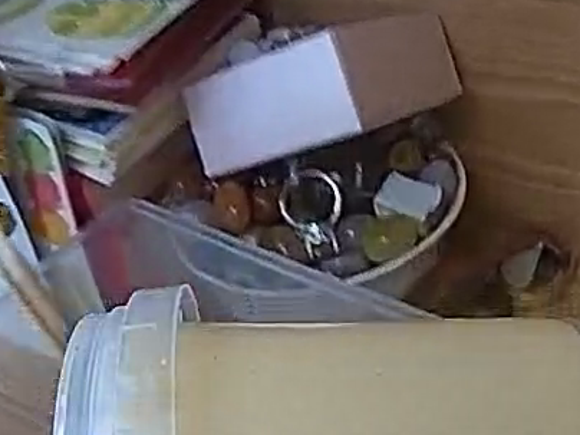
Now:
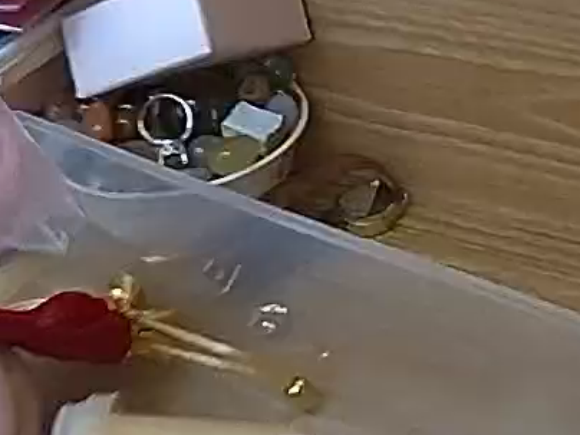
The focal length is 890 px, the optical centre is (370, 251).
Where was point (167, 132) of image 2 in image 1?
[312, 214]
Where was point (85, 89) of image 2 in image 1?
[215, 168]
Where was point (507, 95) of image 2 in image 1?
out of view
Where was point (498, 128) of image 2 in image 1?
out of view
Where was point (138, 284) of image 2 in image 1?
hidden
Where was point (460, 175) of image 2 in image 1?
out of view
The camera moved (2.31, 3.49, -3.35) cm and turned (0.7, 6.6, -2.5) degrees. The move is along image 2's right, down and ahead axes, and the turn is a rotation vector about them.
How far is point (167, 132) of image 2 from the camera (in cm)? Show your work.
Same point in image 1: (312, 214)
Lens distortion: small
With the camera's turn undone = (312, 214) rotated by (-0.7, -6.6, 2.5) degrees = (209, 220)
Shift in y = 220 - 132 = 88 px
Pixels from centre = 220 - 251 = -31 px
Depth = (focal length · move down - pixels from centre · move ahead) / shift = (890 · 3.49 - (-31) · (-3.35)) / 88 = (3106.1 - 103.85) / 88 = 3002.25 / 88 = 34.1 cm
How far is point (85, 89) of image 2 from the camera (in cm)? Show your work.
Same point in image 1: (215, 168)
Lens distortion: too large to triangulate
Estimated depth ≈ 33.9 cm
